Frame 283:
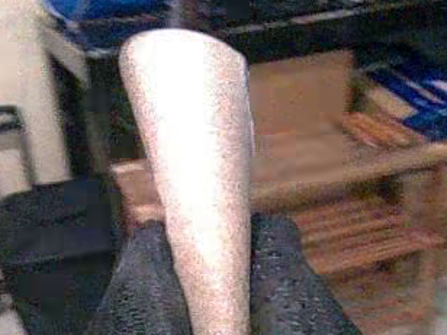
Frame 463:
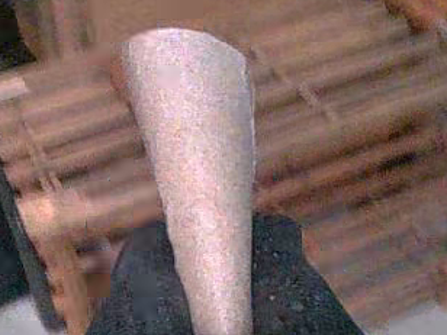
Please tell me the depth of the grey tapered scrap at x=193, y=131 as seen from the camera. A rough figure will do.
9 centimeters
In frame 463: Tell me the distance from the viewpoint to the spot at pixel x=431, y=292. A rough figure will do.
88 centimeters
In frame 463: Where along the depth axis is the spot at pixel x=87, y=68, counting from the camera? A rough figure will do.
57 centimeters
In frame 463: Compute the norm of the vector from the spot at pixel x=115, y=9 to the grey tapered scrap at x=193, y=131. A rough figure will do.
57 centimeters
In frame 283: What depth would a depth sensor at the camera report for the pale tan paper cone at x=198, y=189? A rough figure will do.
9 centimeters
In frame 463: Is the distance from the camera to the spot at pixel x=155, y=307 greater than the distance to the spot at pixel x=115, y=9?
No
